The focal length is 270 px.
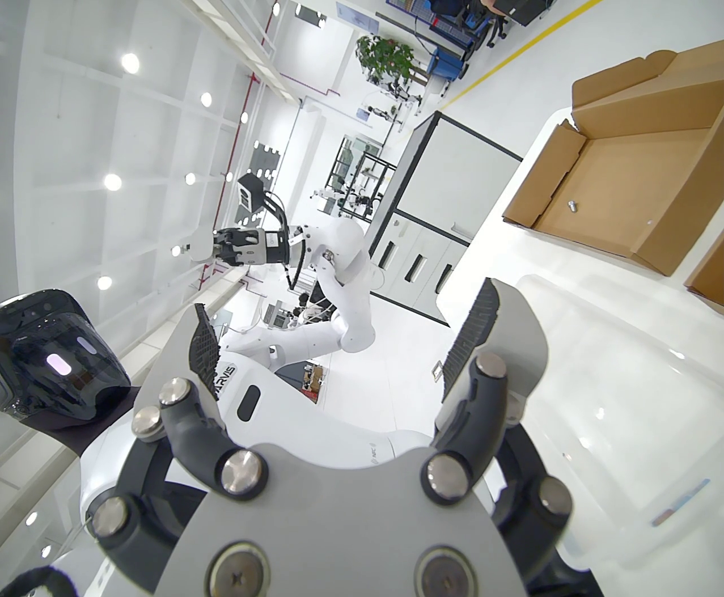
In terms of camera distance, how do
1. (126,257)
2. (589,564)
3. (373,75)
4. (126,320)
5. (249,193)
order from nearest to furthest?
(589,564)
(249,193)
(126,257)
(126,320)
(373,75)

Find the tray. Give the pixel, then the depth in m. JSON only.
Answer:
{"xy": [611, 407], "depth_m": 0.327}

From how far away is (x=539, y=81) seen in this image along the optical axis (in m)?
2.11

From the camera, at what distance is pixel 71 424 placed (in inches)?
14.05

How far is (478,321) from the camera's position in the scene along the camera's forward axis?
91 mm

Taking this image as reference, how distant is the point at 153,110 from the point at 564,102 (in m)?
4.39

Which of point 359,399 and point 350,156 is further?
point 350,156

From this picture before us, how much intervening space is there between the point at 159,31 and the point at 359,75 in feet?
11.09

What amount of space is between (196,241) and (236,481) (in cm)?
42.9

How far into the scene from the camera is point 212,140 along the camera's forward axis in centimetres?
435.1

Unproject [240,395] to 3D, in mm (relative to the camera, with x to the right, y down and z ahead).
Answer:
(-186, 148, 404)

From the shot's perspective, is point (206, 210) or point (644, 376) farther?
point (206, 210)

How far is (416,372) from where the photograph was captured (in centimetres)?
289.0

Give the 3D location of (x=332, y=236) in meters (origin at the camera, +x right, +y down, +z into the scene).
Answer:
(-0.054, -0.101, 0.454)

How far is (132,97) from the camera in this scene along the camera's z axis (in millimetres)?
2795

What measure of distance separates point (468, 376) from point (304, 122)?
6488 millimetres

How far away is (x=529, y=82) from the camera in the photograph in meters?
2.27

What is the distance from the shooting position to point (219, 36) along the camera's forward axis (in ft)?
11.48
